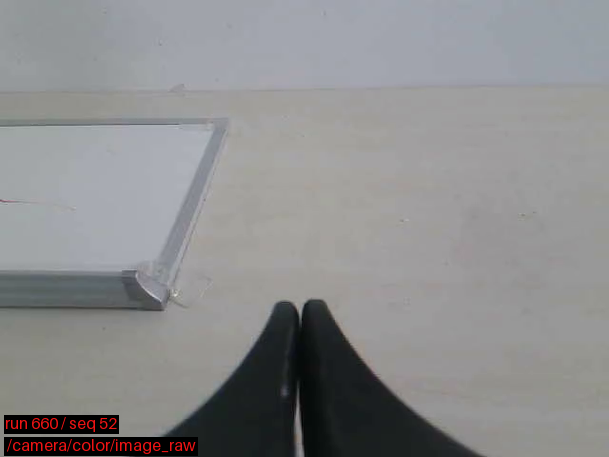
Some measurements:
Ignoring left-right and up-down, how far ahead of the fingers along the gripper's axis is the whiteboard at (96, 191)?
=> 356 millimetres
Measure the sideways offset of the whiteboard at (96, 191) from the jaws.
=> Left: 205 millimetres
